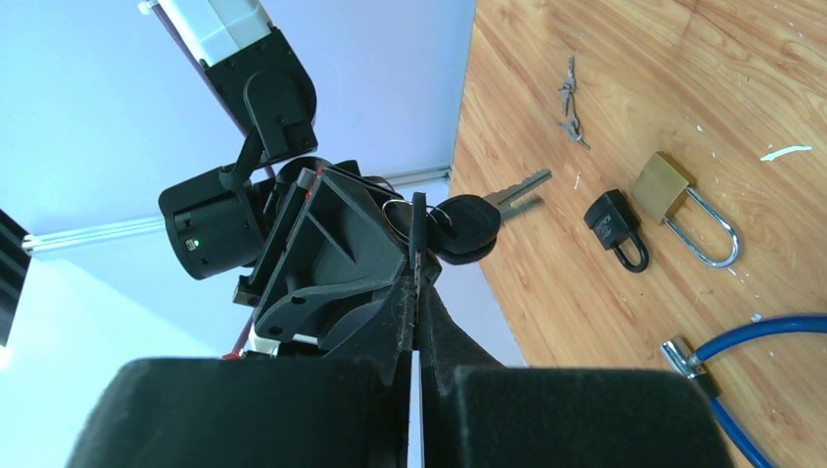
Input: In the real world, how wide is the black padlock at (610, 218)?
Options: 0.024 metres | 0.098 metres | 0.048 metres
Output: 0.048 metres
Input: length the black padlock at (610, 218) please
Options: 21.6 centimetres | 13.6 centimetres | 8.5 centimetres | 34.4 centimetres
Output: 8.5 centimetres
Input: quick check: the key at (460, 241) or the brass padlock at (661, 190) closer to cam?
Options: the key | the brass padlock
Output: the key
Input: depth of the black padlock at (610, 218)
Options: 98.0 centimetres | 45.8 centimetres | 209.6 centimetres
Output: 45.8 centimetres
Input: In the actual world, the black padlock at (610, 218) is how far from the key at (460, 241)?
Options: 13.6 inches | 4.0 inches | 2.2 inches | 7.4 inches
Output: 13.6 inches
